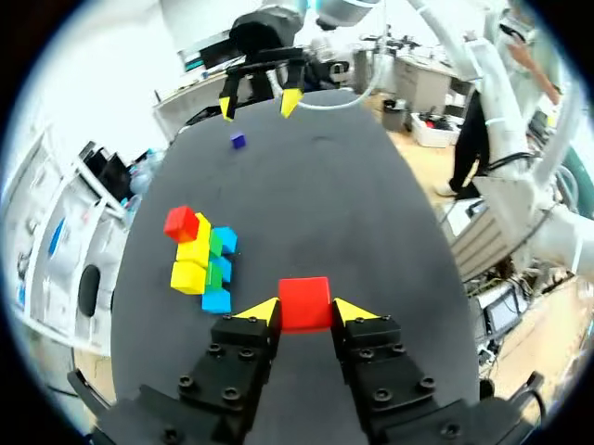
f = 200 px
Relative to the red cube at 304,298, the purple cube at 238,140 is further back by 32.5 centimetres.
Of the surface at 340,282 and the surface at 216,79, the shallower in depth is the surface at 340,282.
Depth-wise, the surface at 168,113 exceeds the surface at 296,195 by 169.4 centimetres.
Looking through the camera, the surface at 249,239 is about 30.0 centimetres away.
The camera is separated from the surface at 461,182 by 100.5 centimetres.
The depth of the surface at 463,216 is 74.0 centimetres.
